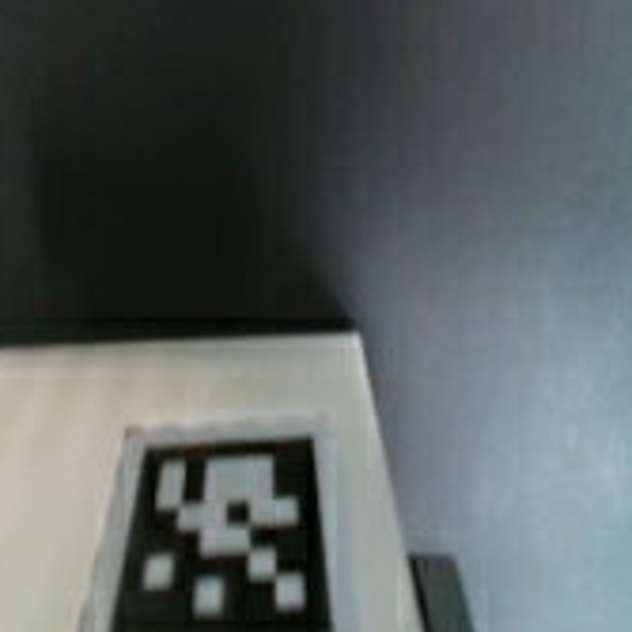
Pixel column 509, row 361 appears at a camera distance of 9.1 cm.
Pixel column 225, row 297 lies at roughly 8.5 cm from the camera.
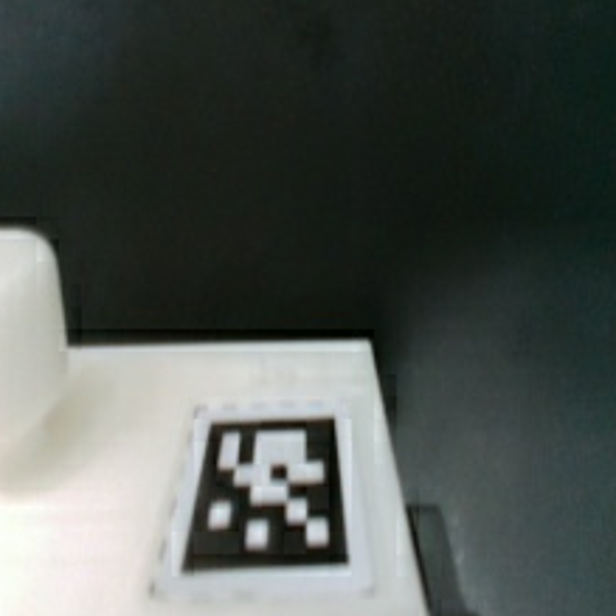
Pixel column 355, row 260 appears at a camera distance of 9.7 cm.
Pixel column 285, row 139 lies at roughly 9.2 cm from the camera.
